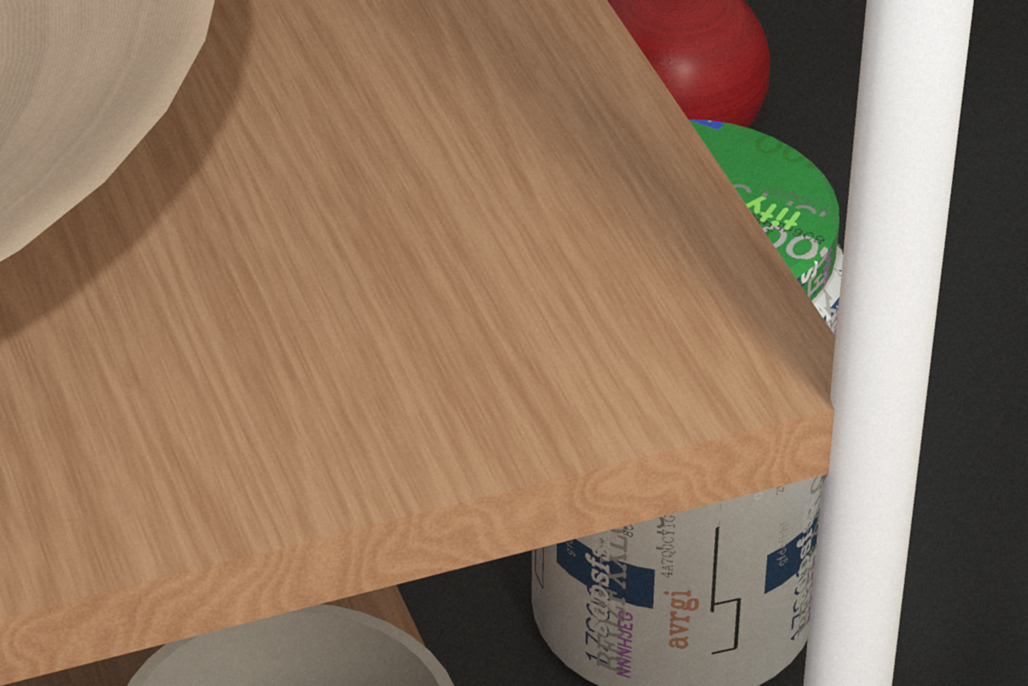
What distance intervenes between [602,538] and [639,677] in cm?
4.6

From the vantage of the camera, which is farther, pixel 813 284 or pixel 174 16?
pixel 813 284

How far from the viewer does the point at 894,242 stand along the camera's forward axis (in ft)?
1.42

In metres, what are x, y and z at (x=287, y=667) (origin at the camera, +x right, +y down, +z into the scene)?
(-0.051, 0.072, 0.692)

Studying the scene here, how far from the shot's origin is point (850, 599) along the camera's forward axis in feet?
1.58

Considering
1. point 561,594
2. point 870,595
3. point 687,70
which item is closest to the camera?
point 870,595

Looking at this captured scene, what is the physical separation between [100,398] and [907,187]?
125 millimetres

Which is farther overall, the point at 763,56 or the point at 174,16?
the point at 763,56

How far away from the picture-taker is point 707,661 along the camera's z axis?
78.6 centimetres

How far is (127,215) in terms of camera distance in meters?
0.49

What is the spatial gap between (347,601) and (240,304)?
34.2 cm

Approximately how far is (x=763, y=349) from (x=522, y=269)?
0.04 meters

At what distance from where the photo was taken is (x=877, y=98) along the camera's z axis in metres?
0.42

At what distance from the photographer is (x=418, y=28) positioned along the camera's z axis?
53.5 cm

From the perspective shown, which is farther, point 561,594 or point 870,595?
point 561,594

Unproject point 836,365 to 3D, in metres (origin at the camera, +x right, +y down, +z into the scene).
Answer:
(0.047, 0.003, 0.456)

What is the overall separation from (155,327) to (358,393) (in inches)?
1.38

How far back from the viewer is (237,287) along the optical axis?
48.2 centimetres

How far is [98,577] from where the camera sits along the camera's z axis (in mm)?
434

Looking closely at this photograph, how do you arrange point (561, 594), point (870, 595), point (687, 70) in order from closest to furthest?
1. point (870, 595)
2. point (561, 594)
3. point (687, 70)

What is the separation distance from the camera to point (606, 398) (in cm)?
46.2

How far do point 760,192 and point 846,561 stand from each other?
0.893 ft

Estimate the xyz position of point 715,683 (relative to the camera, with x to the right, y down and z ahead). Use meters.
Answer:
(0.052, 0.087, 0.792)
